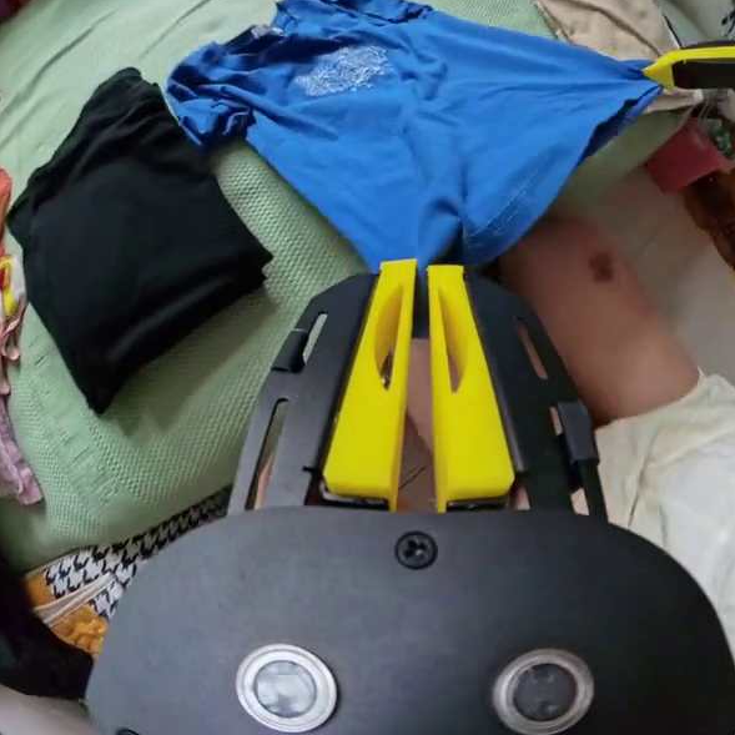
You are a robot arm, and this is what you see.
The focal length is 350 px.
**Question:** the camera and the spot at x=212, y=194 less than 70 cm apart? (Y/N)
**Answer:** Y

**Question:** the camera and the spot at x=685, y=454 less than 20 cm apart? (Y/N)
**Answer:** N

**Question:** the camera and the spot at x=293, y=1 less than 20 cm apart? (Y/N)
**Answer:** N

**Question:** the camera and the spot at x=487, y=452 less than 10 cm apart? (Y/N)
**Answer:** Y

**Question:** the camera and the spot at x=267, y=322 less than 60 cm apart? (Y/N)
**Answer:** Y

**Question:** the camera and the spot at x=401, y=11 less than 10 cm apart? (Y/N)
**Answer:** N

